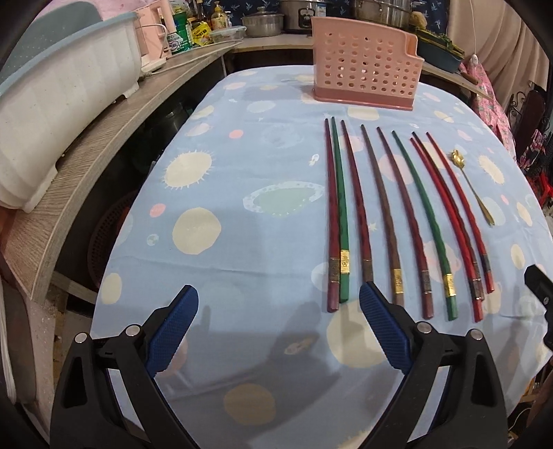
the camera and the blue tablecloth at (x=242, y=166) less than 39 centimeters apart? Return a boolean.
true
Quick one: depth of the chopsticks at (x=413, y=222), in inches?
6.6 inches
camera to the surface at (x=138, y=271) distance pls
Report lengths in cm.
16.3 centimeters
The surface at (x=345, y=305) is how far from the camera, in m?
0.139 meters
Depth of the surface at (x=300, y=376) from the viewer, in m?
0.115 meters
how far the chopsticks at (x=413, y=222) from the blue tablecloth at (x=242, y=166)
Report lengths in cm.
18.2 centimeters
